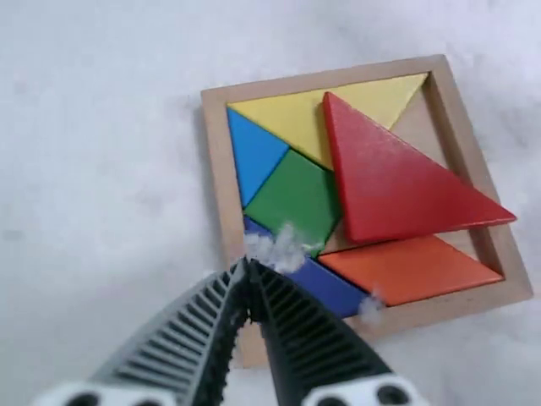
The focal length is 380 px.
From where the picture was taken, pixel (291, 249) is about 6 inches away.
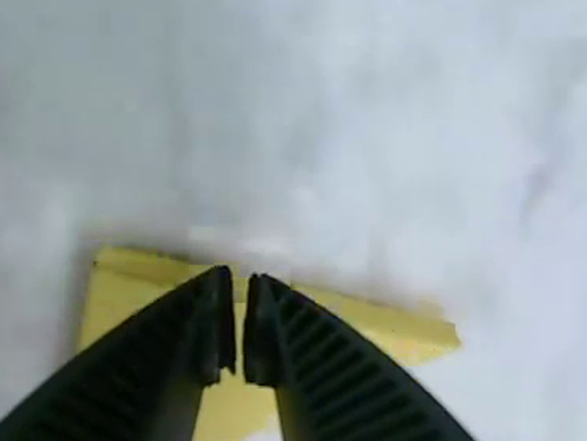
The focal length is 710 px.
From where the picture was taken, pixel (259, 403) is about 6 inches away.
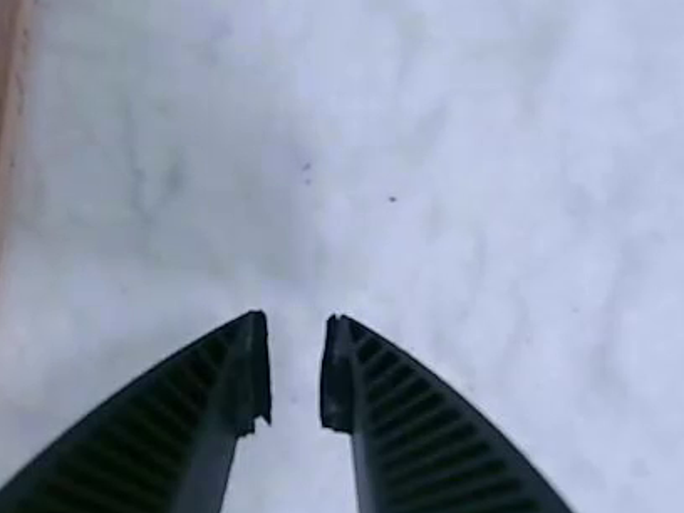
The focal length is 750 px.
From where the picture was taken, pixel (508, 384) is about 6 inches away.
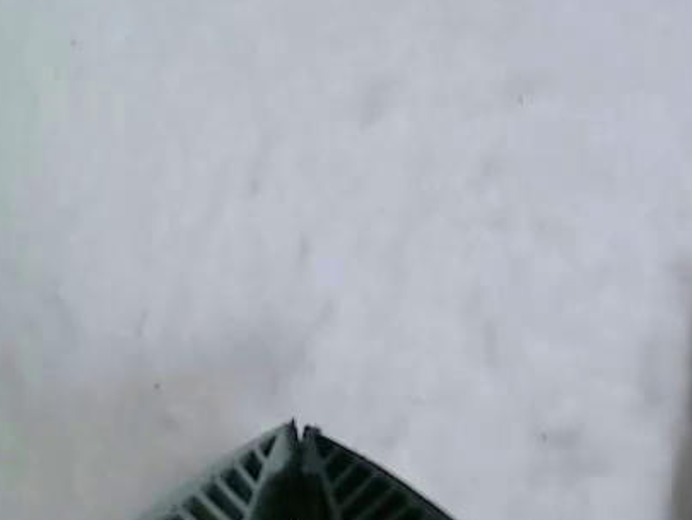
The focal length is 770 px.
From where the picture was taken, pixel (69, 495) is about 6 inches away.
